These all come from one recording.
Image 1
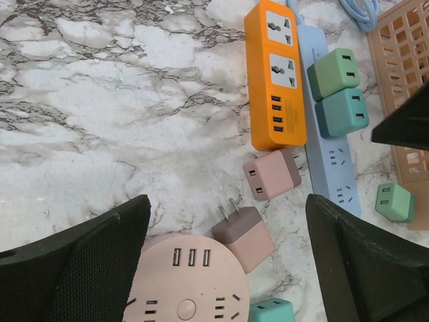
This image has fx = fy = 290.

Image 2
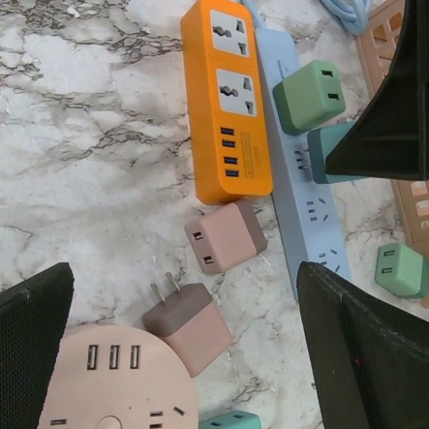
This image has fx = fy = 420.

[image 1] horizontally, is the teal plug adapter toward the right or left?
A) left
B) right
B) right
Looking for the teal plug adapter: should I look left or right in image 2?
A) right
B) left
A) right
